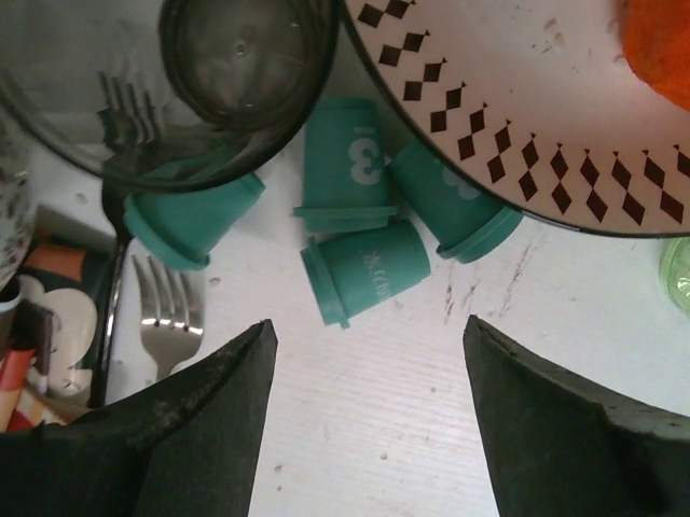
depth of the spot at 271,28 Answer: 13.9 centimetres.
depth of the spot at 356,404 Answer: 19.6 centimetres.
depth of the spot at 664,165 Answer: 13.7 centimetres.
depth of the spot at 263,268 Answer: 17.3 centimetres.
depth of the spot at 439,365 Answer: 18.7 centimetres.
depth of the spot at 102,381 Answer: 19.0 centimetres.
